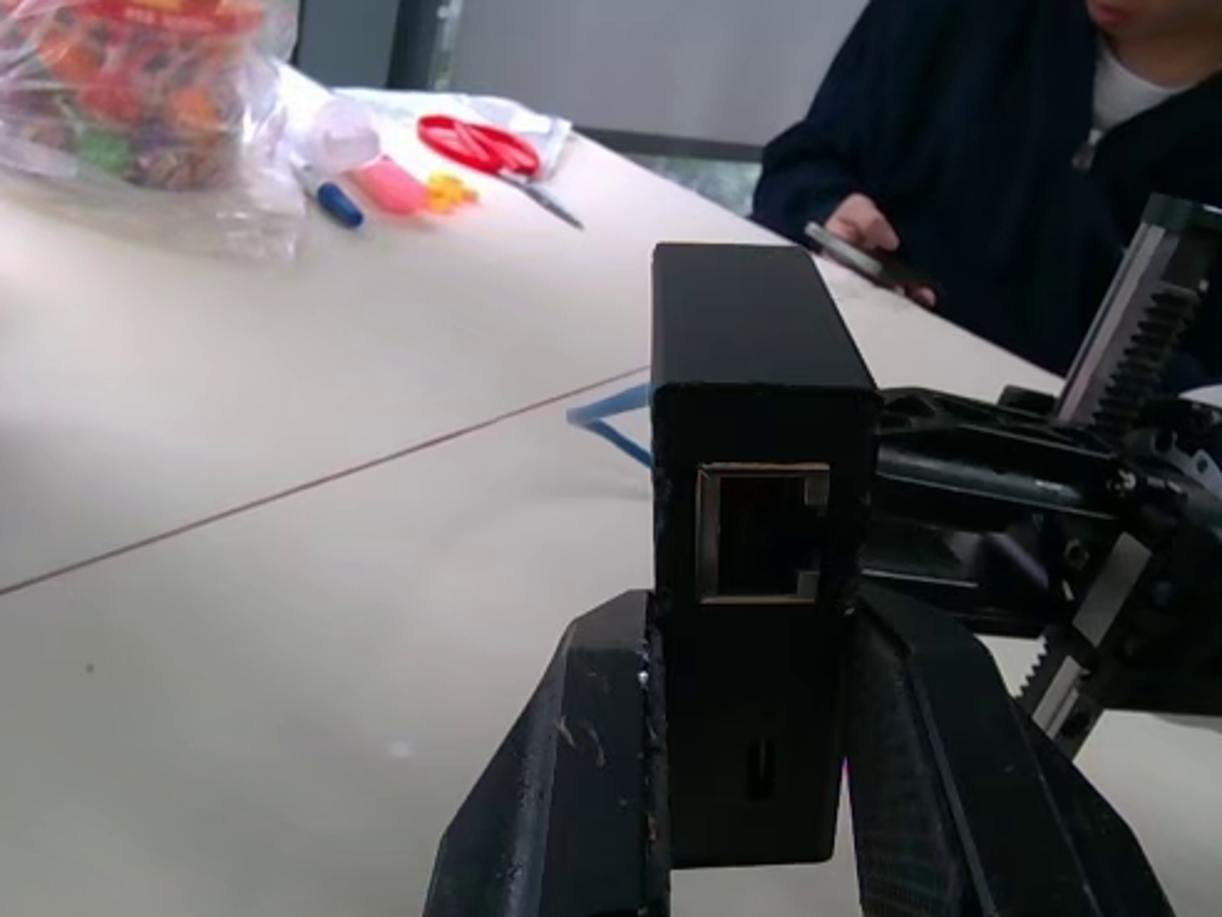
(1) Would you say the small black box is wider than 4 centimeters? Return a boolean.
Solution: False
(2) In the real world, how long is the small black box (centimeters)?
Solution: 6.8 centimeters.
